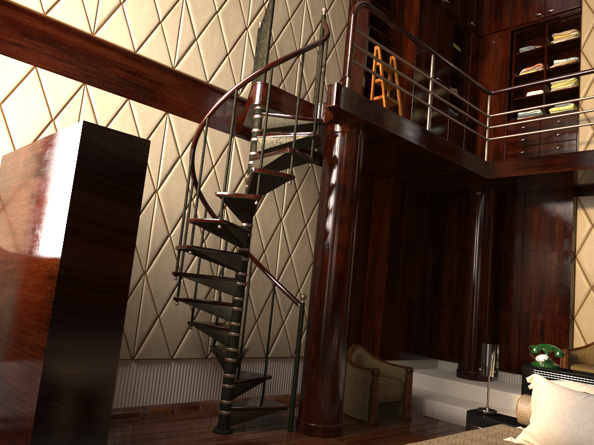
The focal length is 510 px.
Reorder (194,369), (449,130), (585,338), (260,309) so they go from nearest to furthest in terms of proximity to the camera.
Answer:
(194,369) < (260,309) < (585,338) < (449,130)

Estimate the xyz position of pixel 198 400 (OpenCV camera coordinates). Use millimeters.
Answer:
(-741, 1345, 3879)

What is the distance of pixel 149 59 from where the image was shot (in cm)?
369

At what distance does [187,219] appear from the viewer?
3.59 meters

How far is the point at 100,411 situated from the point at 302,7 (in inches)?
154

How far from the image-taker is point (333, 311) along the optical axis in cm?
357

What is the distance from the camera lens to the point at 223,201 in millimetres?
3126

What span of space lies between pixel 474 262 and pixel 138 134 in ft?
11.3

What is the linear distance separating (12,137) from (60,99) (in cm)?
38

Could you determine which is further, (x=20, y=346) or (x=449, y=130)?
(x=449, y=130)

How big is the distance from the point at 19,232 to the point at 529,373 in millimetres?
2831

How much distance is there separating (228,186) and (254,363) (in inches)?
58.2

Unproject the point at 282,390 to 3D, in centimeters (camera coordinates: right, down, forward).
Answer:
(-12, 146, 446)

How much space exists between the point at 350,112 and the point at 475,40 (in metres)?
3.35

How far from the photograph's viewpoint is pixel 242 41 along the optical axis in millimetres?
4252

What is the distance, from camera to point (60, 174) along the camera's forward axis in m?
2.20

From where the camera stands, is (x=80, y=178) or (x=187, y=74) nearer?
(x=80, y=178)

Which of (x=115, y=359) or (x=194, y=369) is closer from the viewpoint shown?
(x=115, y=359)

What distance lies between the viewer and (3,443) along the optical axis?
215cm

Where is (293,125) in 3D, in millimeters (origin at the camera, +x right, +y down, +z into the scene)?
(-22, -684, 3620)

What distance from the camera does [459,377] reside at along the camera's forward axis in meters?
5.07

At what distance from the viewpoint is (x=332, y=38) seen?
5017mm

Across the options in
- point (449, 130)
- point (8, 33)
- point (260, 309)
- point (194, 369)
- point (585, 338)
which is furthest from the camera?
point (449, 130)
